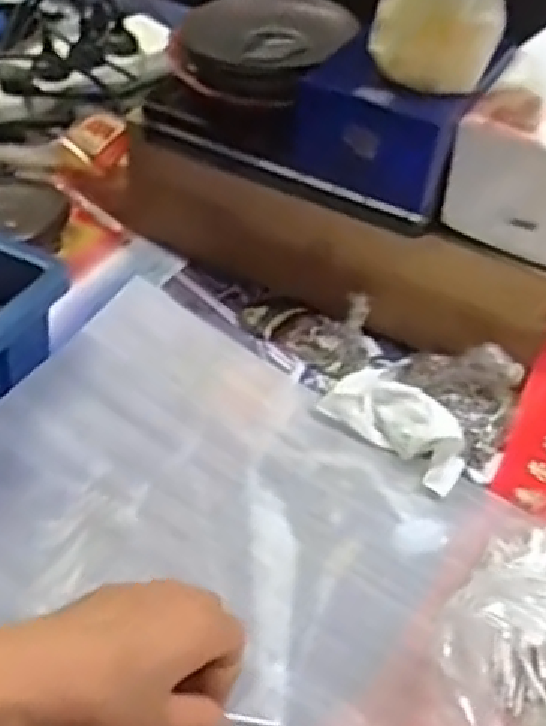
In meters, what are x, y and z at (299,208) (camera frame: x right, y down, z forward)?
(0.019, -0.109, 0.616)

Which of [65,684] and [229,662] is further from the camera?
[229,662]

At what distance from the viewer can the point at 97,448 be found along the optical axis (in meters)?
0.531

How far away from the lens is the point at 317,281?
64.3cm

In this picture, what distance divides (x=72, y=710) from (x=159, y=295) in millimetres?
352

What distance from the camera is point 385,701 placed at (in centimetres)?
42.5

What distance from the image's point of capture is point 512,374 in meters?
0.561

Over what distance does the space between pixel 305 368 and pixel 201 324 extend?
0.265ft

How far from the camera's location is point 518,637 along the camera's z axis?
42.7cm

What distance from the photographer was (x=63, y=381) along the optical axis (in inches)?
21.74

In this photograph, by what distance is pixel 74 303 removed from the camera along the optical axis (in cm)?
63.1

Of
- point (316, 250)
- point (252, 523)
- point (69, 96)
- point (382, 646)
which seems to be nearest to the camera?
point (382, 646)

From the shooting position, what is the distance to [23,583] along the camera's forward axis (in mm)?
460

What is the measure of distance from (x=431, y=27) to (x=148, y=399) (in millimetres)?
279

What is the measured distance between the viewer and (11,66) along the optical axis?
81.2cm

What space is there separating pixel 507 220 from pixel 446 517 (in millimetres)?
190

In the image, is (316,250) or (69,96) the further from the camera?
(69,96)

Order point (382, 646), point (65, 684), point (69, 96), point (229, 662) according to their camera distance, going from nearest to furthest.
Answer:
point (65, 684)
point (229, 662)
point (382, 646)
point (69, 96)

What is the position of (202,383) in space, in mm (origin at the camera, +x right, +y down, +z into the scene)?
(-47, 14, 578)

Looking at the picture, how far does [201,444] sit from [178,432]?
1.7cm

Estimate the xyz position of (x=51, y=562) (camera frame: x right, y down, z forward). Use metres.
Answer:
(-0.124, 0.112, 0.471)

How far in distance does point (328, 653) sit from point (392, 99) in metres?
0.317

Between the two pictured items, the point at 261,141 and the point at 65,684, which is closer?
the point at 65,684
